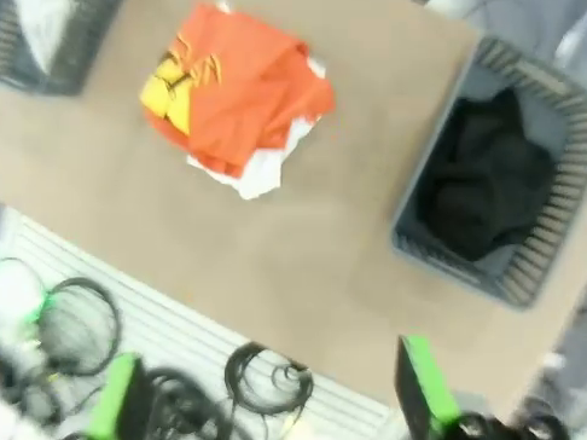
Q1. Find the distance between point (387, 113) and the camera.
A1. 62.0 cm

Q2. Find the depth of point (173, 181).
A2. 68.3 cm

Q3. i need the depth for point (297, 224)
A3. 66.3 cm

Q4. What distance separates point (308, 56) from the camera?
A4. 62.4 cm

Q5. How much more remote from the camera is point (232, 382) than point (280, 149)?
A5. 26.9 cm

